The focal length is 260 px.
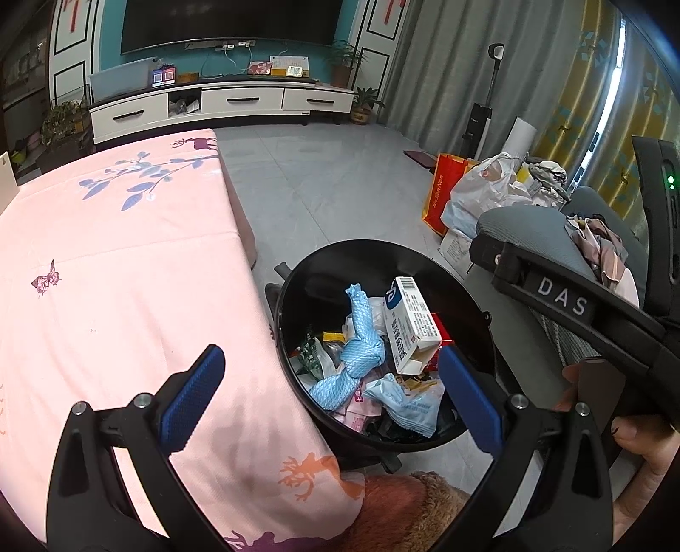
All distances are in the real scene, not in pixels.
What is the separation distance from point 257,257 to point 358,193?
638 millimetres

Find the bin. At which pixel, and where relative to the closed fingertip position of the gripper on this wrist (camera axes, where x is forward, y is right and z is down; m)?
(385, 254), offset (0.171, 0.064, -0.057)

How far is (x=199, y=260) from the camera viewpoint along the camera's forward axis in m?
0.233

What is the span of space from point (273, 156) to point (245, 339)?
4.493 feet

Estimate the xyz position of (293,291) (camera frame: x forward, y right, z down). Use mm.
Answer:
(234, -34, 16)

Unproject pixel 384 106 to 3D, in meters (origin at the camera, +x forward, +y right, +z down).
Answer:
(2.124, 0.522, -1.619)

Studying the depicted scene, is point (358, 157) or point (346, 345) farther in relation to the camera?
point (358, 157)

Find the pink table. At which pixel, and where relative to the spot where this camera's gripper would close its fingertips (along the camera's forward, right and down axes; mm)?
(115,272), offset (68, -219, -36)

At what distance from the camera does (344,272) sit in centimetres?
30.1

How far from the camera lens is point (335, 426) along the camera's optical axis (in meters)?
0.152

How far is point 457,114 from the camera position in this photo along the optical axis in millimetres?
1613

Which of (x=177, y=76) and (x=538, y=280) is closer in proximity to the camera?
(x=538, y=280)

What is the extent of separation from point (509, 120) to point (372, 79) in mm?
1360

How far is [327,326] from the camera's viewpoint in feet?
1.113

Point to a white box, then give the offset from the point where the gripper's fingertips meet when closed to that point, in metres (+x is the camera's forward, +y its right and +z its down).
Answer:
[410,323], offset (0.090, 0.071, 0.010)

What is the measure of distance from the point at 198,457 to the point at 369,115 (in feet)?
8.623

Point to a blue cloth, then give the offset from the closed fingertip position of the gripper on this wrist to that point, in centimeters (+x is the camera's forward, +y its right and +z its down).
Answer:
(361, 340), offset (9.6, 2.8, 2.5)

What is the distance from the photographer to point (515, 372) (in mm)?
546

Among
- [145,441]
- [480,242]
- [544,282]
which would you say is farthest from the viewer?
[480,242]

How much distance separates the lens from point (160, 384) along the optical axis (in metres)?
0.148

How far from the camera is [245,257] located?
0.828 ft
